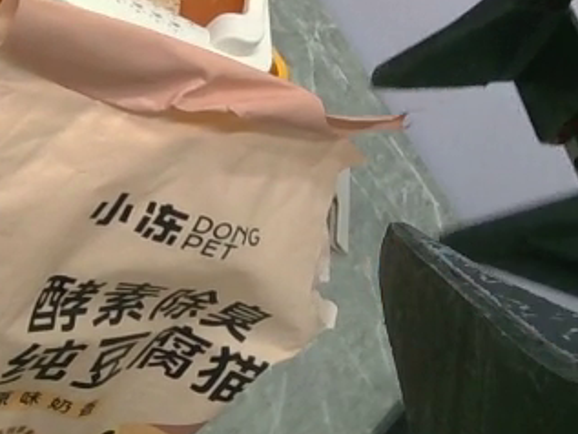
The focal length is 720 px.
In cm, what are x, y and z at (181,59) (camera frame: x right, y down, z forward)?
(-2.9, -4.2, 18.8)

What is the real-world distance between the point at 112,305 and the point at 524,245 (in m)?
0.152

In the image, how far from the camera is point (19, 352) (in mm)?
229

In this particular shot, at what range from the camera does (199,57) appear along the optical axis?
0.192m

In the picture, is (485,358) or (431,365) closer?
(485,358)

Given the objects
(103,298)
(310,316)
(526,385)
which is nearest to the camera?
(526,385)

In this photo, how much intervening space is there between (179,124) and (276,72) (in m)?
0.489

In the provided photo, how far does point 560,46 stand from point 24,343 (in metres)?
0.254

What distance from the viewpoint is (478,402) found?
101 millimetres

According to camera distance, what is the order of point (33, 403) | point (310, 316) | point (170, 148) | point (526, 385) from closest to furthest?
1. point (526, 385)
2. point (170, 148)
3. point (33, 403)
4. point (310, 316)

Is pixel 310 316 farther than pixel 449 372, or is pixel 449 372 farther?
pixel 310 316

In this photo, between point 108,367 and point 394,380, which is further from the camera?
point 394,380

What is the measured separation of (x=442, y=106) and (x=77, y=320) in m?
0.754

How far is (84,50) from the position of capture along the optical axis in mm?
172

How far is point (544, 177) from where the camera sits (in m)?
0.861

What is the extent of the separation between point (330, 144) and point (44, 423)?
151 mm

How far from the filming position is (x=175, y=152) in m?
0.211

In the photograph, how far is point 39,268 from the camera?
0.689 feet

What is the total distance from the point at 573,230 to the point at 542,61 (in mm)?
97

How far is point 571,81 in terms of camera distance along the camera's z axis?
0.318m

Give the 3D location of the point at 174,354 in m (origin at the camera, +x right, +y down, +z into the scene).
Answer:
(-0.047, 0.055, 0.292)

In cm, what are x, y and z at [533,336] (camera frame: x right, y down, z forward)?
(2.9, 1.4, 9.1)

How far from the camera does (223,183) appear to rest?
0.760ft
